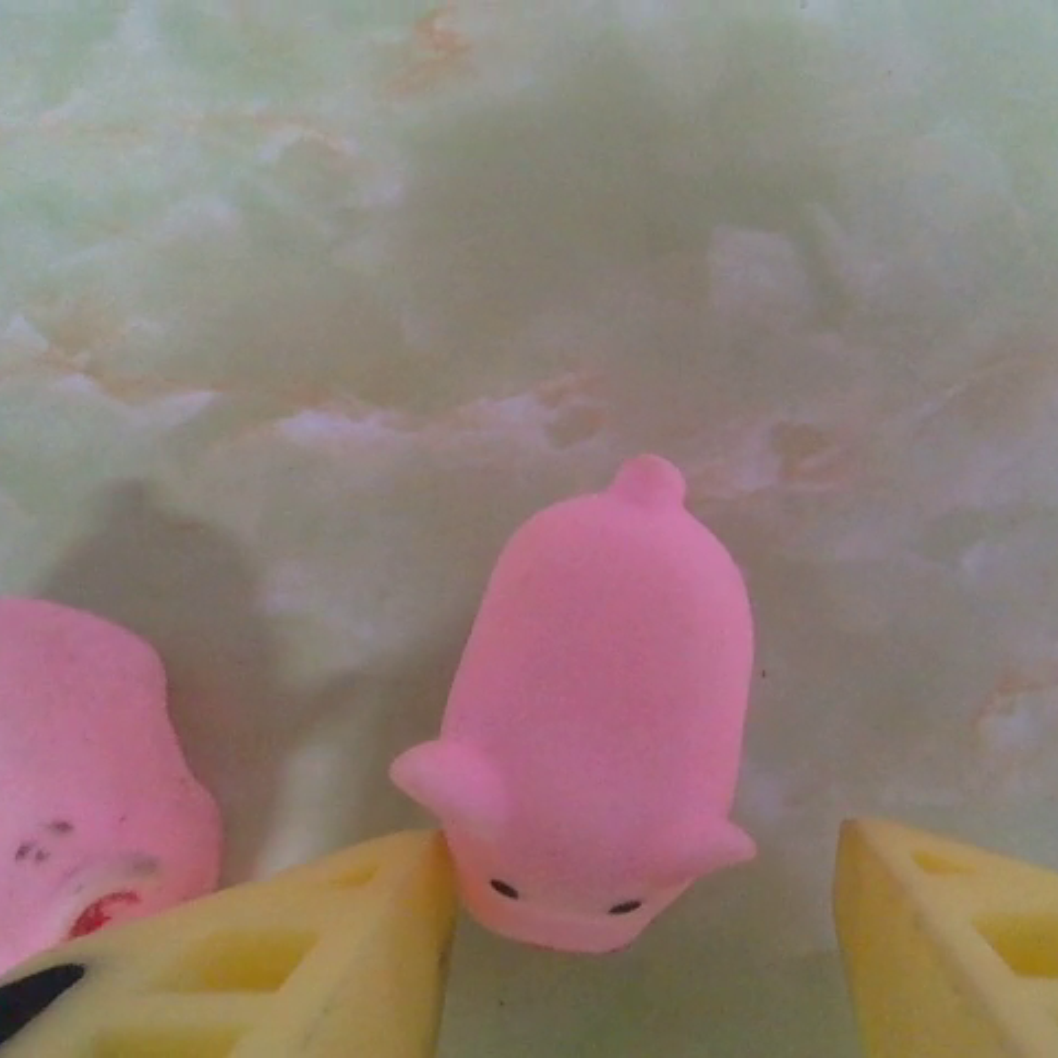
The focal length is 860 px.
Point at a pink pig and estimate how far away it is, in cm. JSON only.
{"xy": [591, 717], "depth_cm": 7.8}
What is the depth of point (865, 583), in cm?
10.7
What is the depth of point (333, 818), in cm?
10.0
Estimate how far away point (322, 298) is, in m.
0.114
